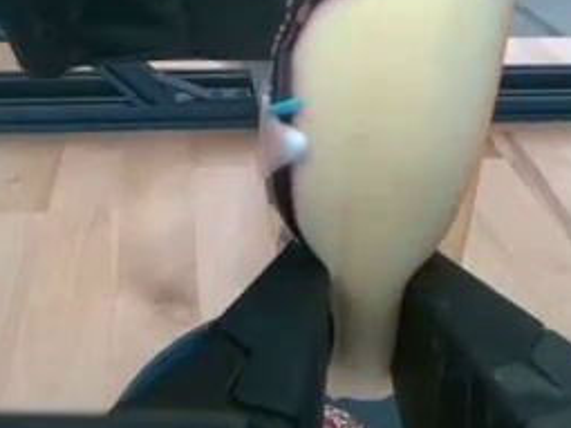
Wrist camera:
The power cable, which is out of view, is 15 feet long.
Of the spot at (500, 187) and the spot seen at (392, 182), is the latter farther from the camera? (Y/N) N
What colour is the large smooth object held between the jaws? Pale cream
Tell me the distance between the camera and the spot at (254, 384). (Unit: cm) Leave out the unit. 6.7
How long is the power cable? 15 feet
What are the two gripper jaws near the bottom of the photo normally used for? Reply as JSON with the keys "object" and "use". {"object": "gripper jaws", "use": "grasping and holding things"}
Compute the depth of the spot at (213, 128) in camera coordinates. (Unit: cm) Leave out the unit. 57.3
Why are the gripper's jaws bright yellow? They aren't yellow; they're black.
